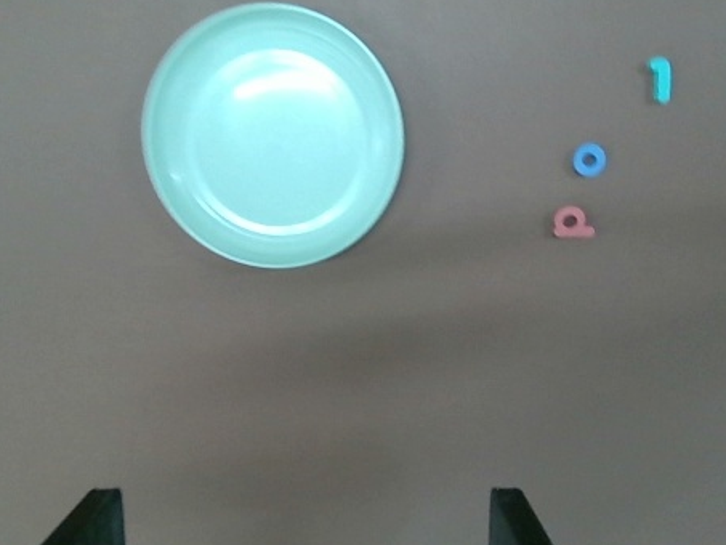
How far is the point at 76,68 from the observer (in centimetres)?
47.8

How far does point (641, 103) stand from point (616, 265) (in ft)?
0.425

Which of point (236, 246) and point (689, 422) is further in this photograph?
point (689, 422)

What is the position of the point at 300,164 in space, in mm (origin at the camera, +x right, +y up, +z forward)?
(-49, 85, 489)

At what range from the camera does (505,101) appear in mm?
484

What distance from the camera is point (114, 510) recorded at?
0.472 ft

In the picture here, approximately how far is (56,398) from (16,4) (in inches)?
12.96

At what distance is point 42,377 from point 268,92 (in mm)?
320

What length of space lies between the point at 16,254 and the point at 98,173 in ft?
0.335

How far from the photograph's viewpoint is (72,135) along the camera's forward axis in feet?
1.610

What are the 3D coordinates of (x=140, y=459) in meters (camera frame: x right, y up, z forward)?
(-0.203, -0.170, 0.560)

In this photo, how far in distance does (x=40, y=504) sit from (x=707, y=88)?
2.223 ft

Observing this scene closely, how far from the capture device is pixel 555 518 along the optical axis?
1.875ft

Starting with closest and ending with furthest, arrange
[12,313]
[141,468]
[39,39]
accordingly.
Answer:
[39,39] → [12,313] → [141,468]

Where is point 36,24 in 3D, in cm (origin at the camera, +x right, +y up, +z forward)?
(-25.4, 19.2, 47.0)

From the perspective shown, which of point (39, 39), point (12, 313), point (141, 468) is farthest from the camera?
point (141, 468)

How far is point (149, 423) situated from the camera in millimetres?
551

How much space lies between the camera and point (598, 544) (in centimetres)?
57.8

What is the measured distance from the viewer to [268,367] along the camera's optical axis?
1.765ft

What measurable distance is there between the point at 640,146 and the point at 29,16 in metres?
0.487

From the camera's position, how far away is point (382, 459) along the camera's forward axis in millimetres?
558

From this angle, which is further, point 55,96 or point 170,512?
point 170,512

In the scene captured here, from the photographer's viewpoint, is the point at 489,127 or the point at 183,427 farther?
the point at 183,427
